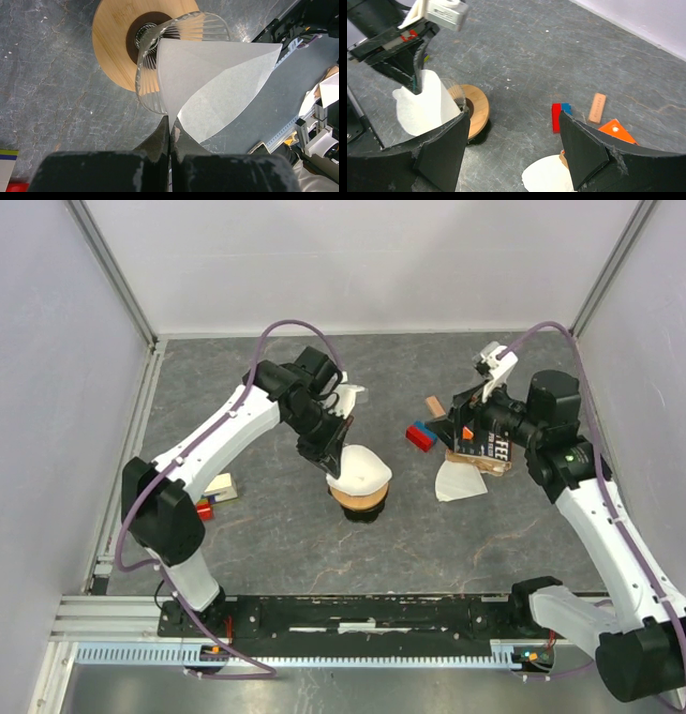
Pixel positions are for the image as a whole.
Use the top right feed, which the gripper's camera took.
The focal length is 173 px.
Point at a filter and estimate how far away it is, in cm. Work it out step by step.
Location: (422, 108)
Endpoints: (397, 120), (446, 88)
Span in pixels = √((446 - 397)² + (120 - 88)²) = 59 px
Physical span ≈ 9.3 cm
Distance from the camera = focal length · physical span / span in pixels = 173 · 9.3 / 59 = 27.3 cm
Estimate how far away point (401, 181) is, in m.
0.062
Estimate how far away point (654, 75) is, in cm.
43.8
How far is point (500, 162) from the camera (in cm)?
39.2
